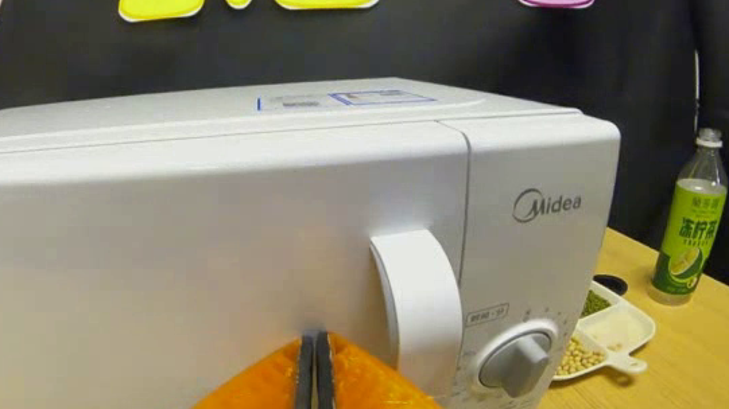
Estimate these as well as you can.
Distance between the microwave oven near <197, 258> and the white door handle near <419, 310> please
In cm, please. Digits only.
6.5
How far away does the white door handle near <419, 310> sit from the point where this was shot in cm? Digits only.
11.8
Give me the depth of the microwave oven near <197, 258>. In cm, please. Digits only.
11.6
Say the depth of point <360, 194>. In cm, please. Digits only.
12.1
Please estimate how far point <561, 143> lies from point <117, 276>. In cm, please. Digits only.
14.9
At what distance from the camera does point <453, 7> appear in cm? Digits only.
53.7
